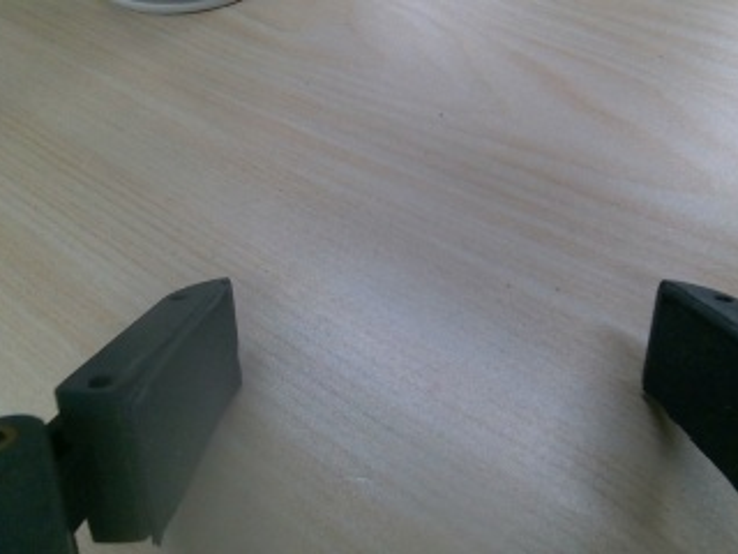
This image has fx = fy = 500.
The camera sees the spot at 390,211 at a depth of 12.2cm.
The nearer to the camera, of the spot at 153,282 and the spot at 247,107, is the spot at 153,282.
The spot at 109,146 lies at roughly 13.7cm from the camera.
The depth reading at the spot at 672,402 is 8.8cm.
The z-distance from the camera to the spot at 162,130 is 13.8cm.
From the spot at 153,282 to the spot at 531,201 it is 9.1cm.
